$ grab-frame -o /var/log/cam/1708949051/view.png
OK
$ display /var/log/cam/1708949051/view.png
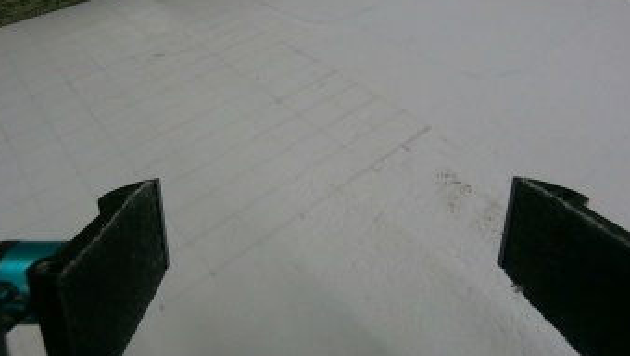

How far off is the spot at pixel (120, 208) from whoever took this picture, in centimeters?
7.7
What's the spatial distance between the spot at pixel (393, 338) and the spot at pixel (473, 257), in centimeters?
5.2
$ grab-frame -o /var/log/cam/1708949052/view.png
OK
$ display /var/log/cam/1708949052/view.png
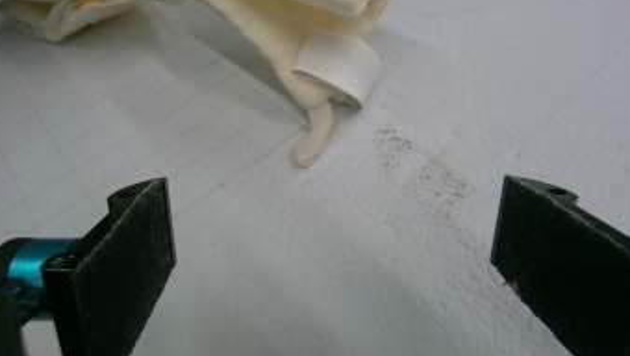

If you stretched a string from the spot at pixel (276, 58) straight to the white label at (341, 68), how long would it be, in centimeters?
3.0
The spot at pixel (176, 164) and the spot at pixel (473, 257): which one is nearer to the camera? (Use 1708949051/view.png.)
spot at pixel (473, 257)
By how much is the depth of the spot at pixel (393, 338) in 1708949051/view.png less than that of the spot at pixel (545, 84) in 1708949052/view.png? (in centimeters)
4.8
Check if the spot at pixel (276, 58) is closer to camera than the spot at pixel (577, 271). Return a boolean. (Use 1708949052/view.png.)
False
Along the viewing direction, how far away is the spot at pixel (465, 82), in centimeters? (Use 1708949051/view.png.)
26.4
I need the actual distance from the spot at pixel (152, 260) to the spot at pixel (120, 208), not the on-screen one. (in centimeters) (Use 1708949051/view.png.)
1.9
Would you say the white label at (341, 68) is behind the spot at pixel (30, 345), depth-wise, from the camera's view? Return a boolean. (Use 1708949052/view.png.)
True
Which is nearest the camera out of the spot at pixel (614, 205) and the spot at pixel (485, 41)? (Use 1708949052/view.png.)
spot at pixel (614, 205)
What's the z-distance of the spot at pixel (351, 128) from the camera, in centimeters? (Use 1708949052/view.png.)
19.0
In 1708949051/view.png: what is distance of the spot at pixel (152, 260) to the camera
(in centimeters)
9.1
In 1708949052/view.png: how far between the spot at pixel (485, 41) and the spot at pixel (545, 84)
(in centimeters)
4.1
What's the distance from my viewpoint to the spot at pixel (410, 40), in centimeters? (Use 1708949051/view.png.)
30.4
